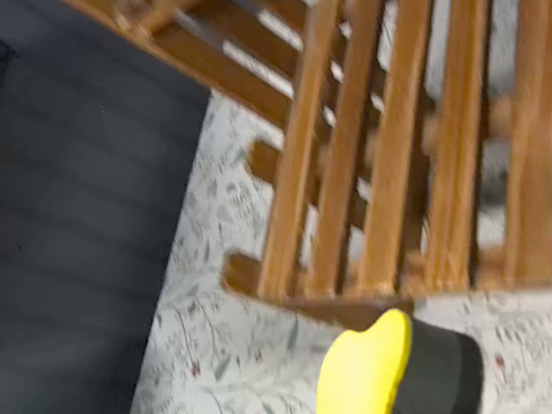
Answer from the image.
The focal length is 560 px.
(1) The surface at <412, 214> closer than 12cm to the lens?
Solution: No
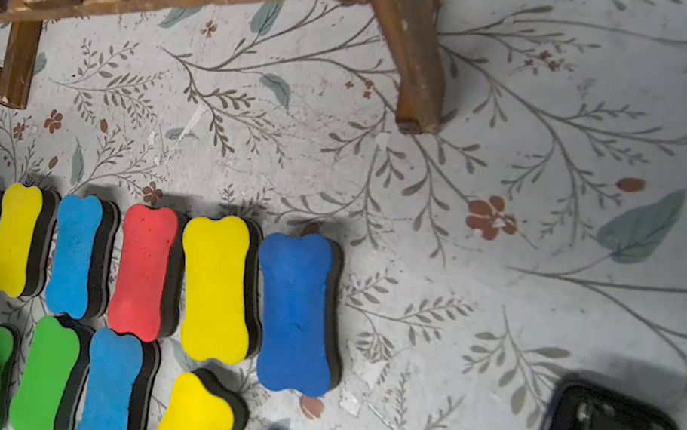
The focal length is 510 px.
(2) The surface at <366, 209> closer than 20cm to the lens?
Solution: No
